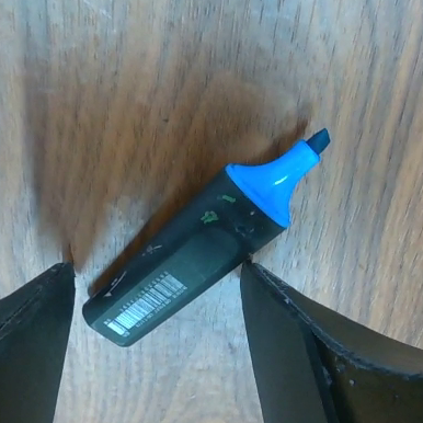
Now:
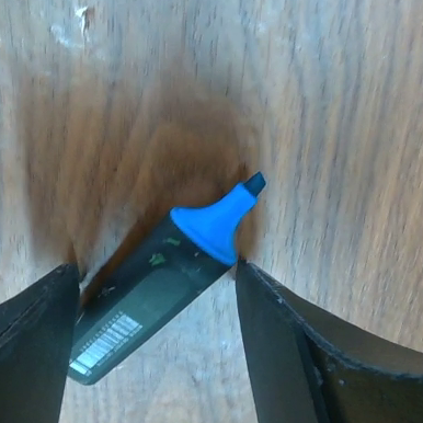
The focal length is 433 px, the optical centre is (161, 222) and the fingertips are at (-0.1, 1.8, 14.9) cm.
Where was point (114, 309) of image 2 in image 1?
[159, 269]
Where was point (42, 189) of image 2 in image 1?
[88, 139]
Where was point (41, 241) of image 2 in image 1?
[83, 195]
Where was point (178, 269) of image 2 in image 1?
[231, 228]
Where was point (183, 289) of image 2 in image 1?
[233, 250]
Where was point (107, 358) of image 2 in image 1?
[147, 320]
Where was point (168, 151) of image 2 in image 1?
[223, 102]
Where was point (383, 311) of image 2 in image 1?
out of view
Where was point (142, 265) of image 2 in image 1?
[193, 223]
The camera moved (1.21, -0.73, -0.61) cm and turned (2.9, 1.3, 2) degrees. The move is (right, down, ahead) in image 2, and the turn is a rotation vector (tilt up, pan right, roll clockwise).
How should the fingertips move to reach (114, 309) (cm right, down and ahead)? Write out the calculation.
Match in image 1: (159, 269)
Lens distortion: small
With the camera's turn undone = (159, 269) rotated by (-2.9, -1.3, -2) degrees = (151, 292)
Disparity in x = 151 − 114 = 37 px
Pixels from centre = 151 − 161 = -10 px
Depth = (focal length × move right − pixels from centre × move ahead) ÷ disparity = (433 × 1.21 − (-10) × (-0.61)) ÷ 37 = (523.93 − 6.1) ÷ 37 = 517.83 ÷ 37 = 14.0 cm
Right of the camera = (x − centre x) × depth ÷ focal length = (114 − 161) × 14.0 ÷ 433 = -1.5 cm
Down from the camera = (y − centre y) × depth ÷ focal length = (309 − 222) × 14.0 ÷ 433 = 2.8 cm
From the fingertips = (right, down, depth) − fingertips = (-1.5, 2.8, 14.0) − (-0.1, 1.8, 14.9) = (-1.4, 1.0, -0.9) cm
Would closing now pinch that exact spot? yes
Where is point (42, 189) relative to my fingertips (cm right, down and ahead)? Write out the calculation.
Match in image 1: (88, 139)
Lens distortion: small
With the camera's turn undone = (88, 139) rotated by (-2.9, -1.3, -2) degrees = (76, 164)
Disparity in x = 76 − 42 = 34 px
Pixels from centre = 76 − 161 = -85 px
Depth = (focal length × move right − pixels from centre × move ahead) ÷ disparity = (433 × 1.21 − (-85) × (-0.61)) ÷ 34 = (523.93 − 51.85) ÷ 34 = 472.08 ÷ 34 = 13.9 cm
Right of the camera = (x − centre x) × depth ÷ focal length = (42 − 161) × 13.9 ÷ 433 = -3.8 cm
Down from the camera = (y − centre y) × depth ÷ focal length = (189 − 222) × 13.9 ÷ 433 = -1.1 cm
From the fingertips = (right, down, depth) − fingertips = (-3.8, -1.1, 13.9) − (-0.1, 1.8, 14.9) = (-3.7, -2.9, -1.0) cm
Would closing now pinch that exact spot? no
